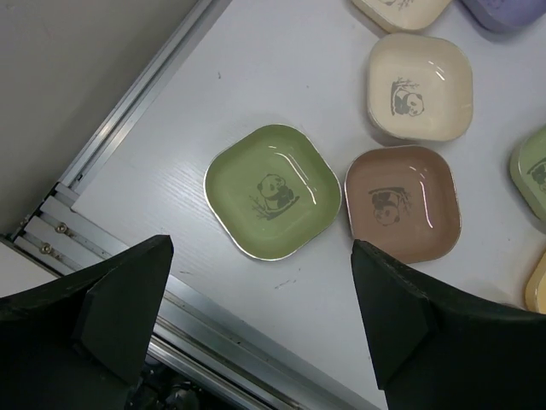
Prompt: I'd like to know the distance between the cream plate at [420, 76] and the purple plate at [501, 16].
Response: 0.156m

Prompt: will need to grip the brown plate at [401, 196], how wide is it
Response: 0.134m

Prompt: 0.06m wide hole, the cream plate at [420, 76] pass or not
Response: No

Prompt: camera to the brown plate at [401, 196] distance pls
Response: 0.440m

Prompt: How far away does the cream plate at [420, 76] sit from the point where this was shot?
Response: 0.467m

